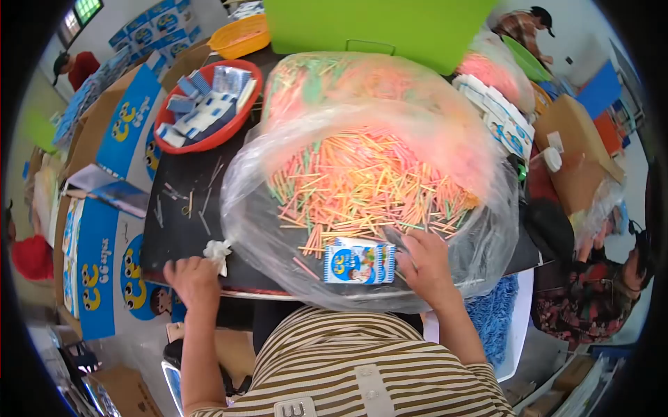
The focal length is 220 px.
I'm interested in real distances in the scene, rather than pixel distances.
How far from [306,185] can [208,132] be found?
0.243 metres

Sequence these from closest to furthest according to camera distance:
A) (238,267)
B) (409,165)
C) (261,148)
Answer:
1. (261,148)
2. (238,267)
3. (409,165)

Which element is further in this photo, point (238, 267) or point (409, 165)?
point (409, 165)

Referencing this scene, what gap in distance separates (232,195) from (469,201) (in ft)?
1.594

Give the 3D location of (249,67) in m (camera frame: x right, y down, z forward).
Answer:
(-0.206, -0.340, 0.412)

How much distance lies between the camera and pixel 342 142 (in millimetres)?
411

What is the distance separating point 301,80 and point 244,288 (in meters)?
0.432

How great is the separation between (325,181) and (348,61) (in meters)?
0.278

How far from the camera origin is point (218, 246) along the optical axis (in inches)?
14.34

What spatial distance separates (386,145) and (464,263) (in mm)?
306

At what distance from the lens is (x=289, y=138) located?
0.299m

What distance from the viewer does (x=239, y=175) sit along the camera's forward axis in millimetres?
305

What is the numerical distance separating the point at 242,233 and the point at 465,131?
485 mm

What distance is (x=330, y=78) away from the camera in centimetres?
38.4

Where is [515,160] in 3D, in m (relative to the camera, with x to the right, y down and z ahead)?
(0.489, -0.127, 0.418)

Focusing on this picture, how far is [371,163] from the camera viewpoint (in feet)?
1.392

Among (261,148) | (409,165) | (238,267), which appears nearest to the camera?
(261,148)

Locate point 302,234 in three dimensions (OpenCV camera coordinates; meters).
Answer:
(-0.062, 0.053, 0.415)

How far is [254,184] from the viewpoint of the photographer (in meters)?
0.309

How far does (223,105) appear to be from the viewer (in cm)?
40.8

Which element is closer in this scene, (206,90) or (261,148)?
(261,148)

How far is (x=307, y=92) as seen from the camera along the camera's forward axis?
38.5 centimetres
